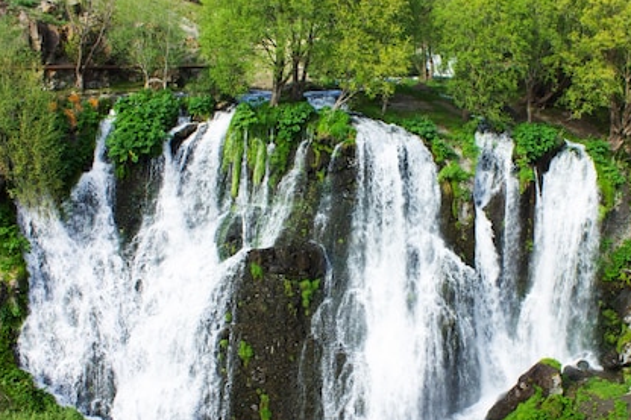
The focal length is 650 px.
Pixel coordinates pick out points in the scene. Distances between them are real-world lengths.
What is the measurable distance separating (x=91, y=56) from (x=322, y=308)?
18.0 meters

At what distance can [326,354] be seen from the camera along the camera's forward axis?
23937 millimetres

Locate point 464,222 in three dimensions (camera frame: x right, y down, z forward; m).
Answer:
(6.28, 0.51, 26.85)

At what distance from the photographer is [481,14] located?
2994 cm

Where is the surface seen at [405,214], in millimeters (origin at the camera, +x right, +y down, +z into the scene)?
(3704, 190, 26363)

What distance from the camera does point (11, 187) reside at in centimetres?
2562

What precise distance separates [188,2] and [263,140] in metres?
23.0

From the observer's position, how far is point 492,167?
28.4 metres

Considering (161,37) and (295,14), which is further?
(161,37)

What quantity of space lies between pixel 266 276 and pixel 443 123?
12861 millimetres

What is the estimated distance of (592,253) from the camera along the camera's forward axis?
27.6 m

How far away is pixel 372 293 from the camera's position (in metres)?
25.2

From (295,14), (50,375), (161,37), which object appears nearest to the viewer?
(50,375)

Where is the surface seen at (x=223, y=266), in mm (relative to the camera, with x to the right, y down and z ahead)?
(-3409, 2120, 24655)

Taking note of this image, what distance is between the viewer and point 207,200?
26320 millimetres

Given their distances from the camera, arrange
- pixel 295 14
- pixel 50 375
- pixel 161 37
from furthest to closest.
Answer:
pixel 161 37
pixel 295 14
pixel 50 375

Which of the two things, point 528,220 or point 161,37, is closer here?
point 528,220

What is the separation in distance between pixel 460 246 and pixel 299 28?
454 inches

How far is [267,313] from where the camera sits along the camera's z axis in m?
23.9

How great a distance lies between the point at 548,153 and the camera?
2880 centimetres

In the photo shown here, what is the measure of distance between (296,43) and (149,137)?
25.0 feet

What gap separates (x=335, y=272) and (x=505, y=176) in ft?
29.6

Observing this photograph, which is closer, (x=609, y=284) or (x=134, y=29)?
(x=609, y=284)
